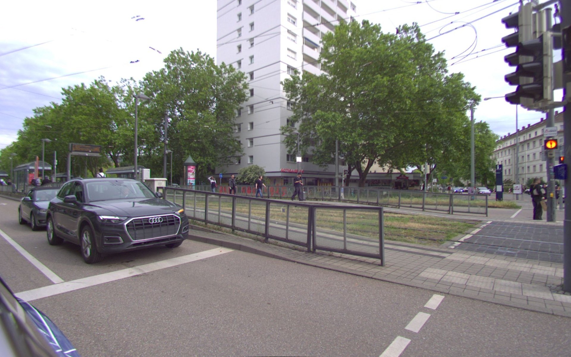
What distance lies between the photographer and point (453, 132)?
3087cm

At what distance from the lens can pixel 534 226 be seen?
33.9 feet

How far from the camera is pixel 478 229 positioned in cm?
978

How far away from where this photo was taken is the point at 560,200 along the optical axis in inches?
711

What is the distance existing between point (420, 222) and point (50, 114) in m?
69.5

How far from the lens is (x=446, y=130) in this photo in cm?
3189

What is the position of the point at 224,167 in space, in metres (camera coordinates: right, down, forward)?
(-10.26, -1.79, 54.28)

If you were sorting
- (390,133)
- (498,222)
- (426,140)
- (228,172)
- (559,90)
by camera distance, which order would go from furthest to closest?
(228,172)
(426,140)
(390,133)
(498,222)
(559,90)

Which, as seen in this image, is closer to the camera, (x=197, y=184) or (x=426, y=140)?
(x=426, y=140)

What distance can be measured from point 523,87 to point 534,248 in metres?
4.37

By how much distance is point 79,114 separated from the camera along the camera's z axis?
45681 millimetres

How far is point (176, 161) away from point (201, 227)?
45961 millimetres

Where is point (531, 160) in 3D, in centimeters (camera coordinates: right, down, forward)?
(6438, -423, 7627)

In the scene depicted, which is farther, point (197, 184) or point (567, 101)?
point (197, 184)

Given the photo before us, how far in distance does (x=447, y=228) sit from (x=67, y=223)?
10812mm

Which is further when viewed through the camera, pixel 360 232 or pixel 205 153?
pixel 205 153

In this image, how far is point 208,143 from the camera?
41924 mm

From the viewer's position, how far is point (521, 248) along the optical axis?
668 centimetres

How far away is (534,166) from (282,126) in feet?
229

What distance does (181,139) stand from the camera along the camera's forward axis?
43.8 metres

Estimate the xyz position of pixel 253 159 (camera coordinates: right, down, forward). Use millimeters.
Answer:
(-4544, -2826, 49301)

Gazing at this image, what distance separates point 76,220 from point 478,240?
9.43m

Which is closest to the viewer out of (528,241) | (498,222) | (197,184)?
(528,241)
